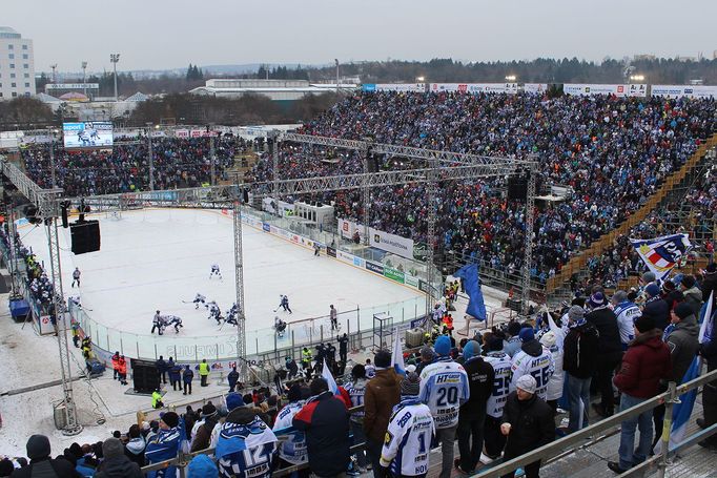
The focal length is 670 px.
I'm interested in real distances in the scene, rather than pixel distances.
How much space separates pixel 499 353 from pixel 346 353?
15.8m

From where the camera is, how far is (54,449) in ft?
56.2

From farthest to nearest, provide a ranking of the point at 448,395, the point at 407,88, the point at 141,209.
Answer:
the point at 407,88
the point at 141,209
the point at 448,395

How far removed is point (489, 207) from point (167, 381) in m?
20.4

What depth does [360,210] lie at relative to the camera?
43.8m

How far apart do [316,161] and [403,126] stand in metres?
7.93

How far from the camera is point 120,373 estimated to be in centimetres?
2142

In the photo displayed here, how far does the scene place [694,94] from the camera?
37.8m

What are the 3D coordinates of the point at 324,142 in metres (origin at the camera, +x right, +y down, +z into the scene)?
(-2.35, -6.66, 46.28)

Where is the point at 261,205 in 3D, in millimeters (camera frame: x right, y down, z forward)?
(-7720, -2671, 53375)

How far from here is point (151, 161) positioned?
189ft

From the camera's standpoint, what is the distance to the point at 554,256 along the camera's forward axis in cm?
3000

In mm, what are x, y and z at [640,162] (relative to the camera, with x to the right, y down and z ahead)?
(14209, -3863, 33844)

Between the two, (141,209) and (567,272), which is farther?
(141,209)

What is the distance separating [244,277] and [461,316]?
1117 cm

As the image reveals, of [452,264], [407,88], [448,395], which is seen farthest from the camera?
[407,88]

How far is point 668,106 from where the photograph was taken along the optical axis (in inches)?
1484

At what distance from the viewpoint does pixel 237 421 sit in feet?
19.3

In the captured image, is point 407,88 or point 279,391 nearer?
point 279,391

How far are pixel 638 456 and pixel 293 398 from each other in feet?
12.1

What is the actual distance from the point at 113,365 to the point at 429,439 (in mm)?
18653

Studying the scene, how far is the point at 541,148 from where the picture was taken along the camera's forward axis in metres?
40.6

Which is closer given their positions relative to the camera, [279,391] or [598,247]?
[279,391]
